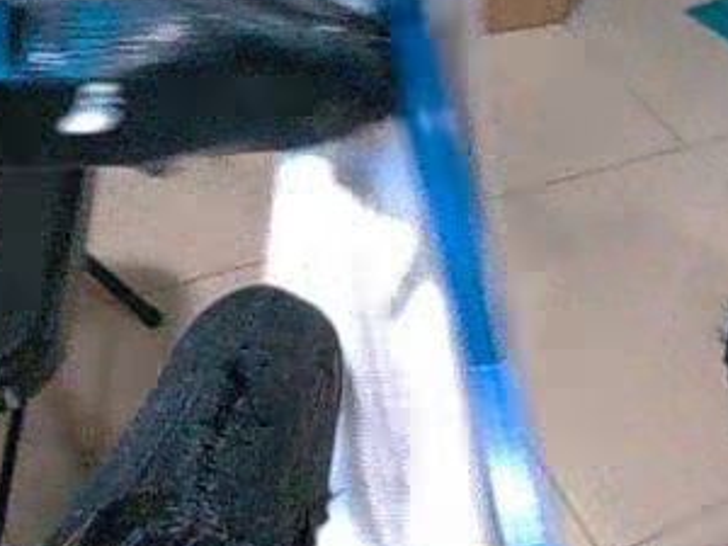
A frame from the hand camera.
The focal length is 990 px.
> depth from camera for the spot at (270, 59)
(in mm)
Maybe 141 mm.
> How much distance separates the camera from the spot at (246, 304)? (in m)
Its depth is about 0.113 m.
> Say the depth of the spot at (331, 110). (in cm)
About 14.8 cm from the camera.
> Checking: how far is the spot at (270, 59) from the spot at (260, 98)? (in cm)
Around 0.6 cm.
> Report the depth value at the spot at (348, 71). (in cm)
That's 14.6 cm.
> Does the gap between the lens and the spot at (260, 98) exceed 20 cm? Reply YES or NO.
NO.
